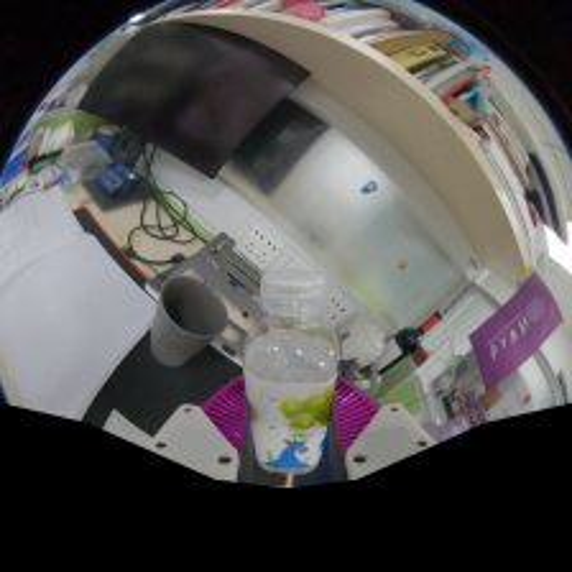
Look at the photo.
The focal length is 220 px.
Estimate the distance that separates the grey cup near (192, 320) and the white power strip near (261, 246).
[A] 0.26 metres [B] 0.56 metres [C] 0.12 metres
[A] 0.26 metres

Taking depth into account, what's the distance between pixel (389, 358) and pixel (248, 167)?
[A] 0.58 metres [B] 0.37 metres
[A] 0.58 metres

Out of the grey cup near (192, 320) and the white power strip near (261, 246), which one is the farther away?
[A] the grey cup [B] the white power strip
[B] the white power strip

How far off is pixel (261, 128) from whoever took this picture?
[A] 0.42 metres [B] 0.79 metres
[A] 0.42 metres

What's the depth of pixel (384, 220) in this frame?
[A] 0.94 metres [B] 0.47 metres
[B] 0.47 metres

What is the distance between the camera and pixel (455, 302)?
[A] 0.22 metres [B] 0.48 metres
[B] 0.48 metres

